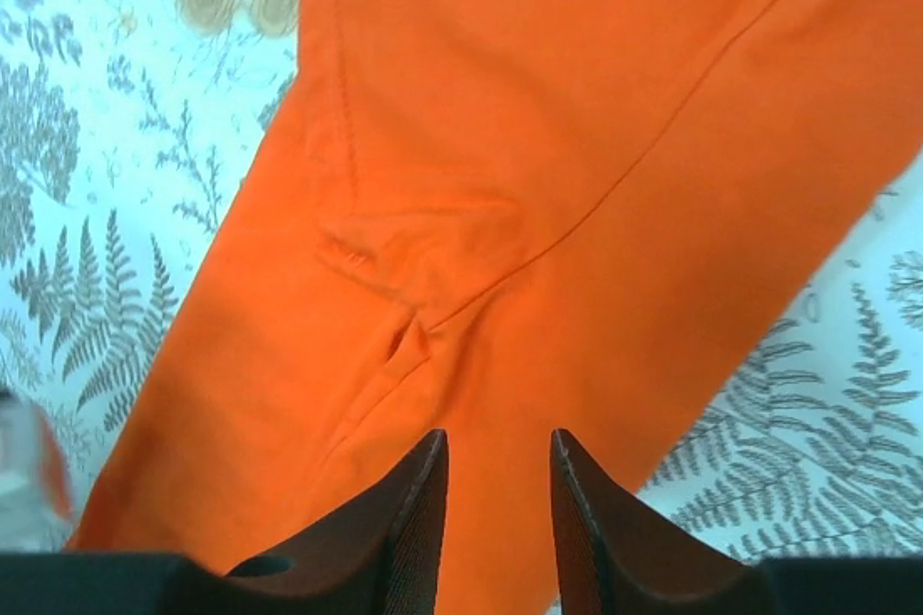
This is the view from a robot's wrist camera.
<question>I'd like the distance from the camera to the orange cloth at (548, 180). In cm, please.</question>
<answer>21 cm</answer>
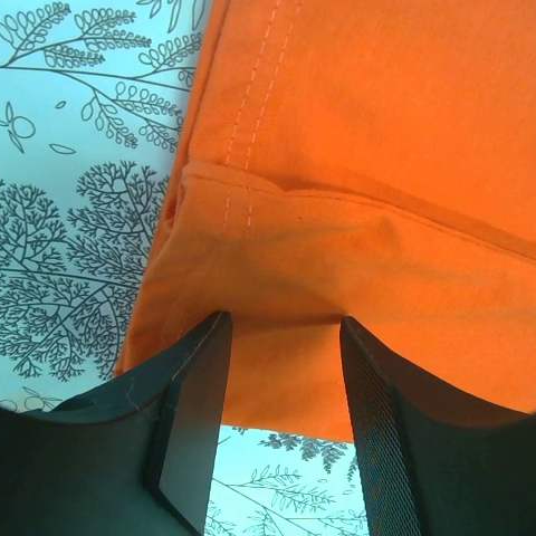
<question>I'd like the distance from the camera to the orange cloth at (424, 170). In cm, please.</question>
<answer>14 cm</answer>
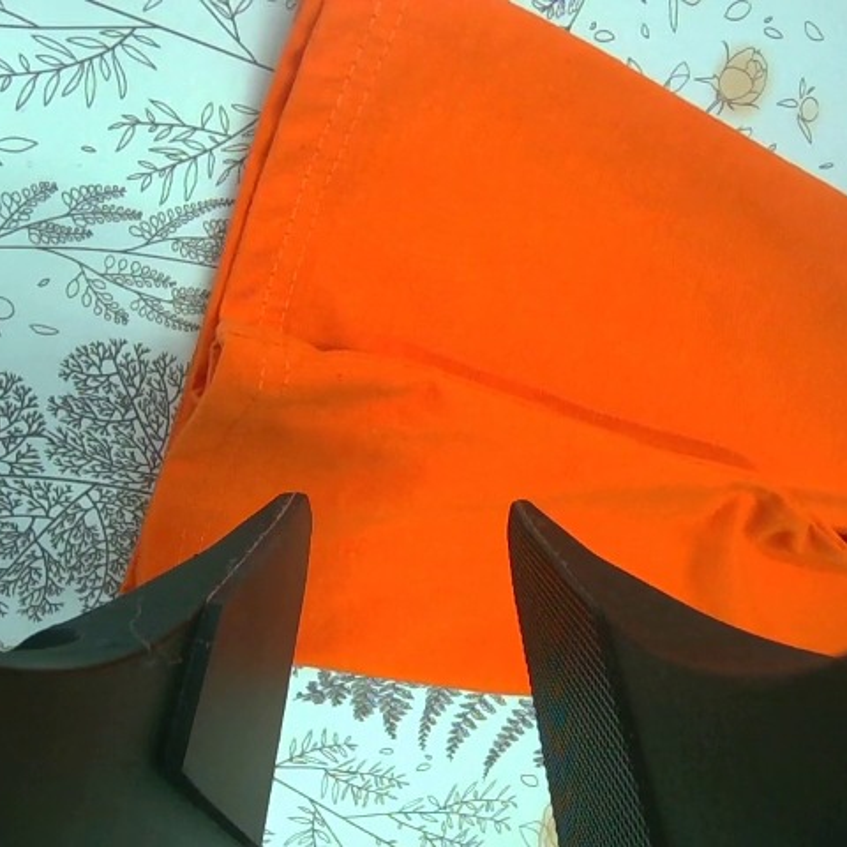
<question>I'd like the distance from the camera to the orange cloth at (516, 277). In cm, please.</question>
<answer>21 cm</answer>
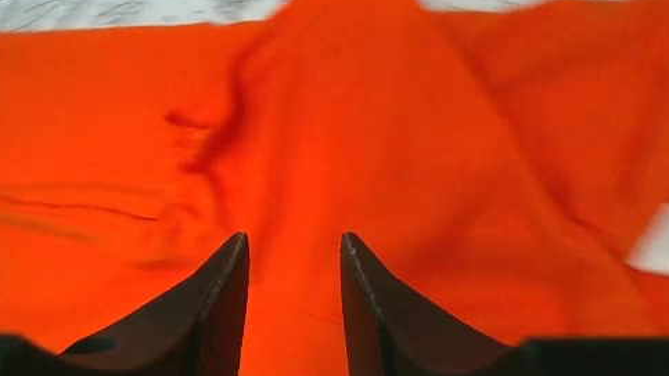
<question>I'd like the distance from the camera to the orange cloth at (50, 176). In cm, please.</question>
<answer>32 cm</answer>
